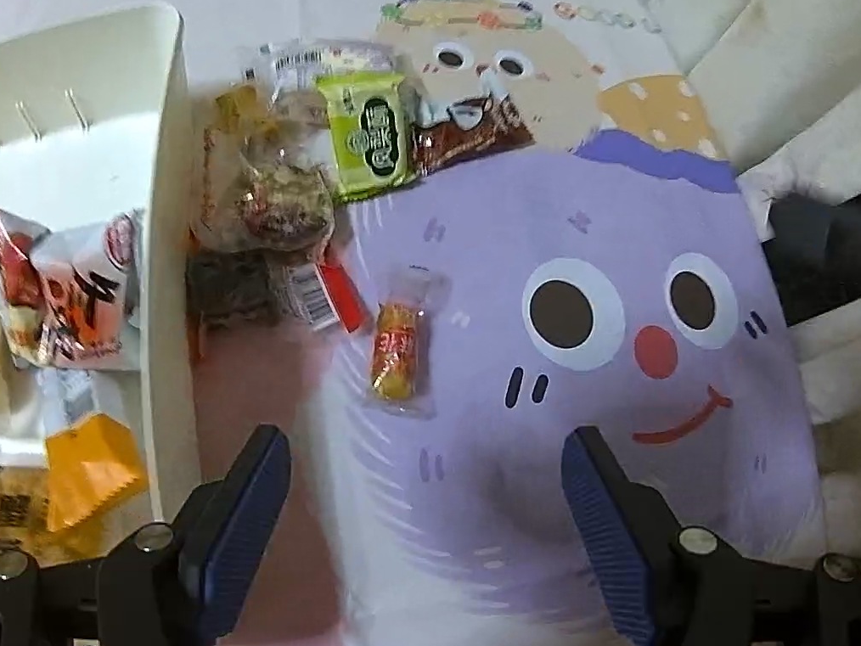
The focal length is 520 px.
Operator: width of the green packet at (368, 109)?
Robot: About 45 millimeters.
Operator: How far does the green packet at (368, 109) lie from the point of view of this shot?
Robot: It's 265 millimeters away.
